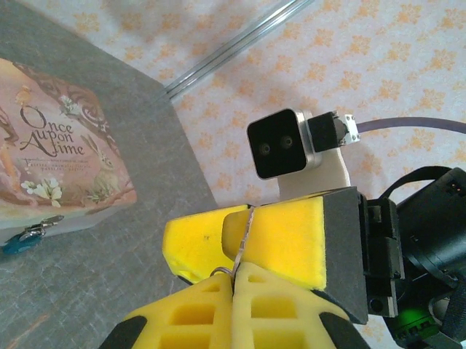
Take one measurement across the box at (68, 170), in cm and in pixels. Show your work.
Physical size ≈ 18.8 cm
Edge pixels: (68, 83), (68, 231)
Size in pixels = 231 - 83 = 148 px
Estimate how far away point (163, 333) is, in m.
0.059
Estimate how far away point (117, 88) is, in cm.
64.2
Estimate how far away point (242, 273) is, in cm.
8.6
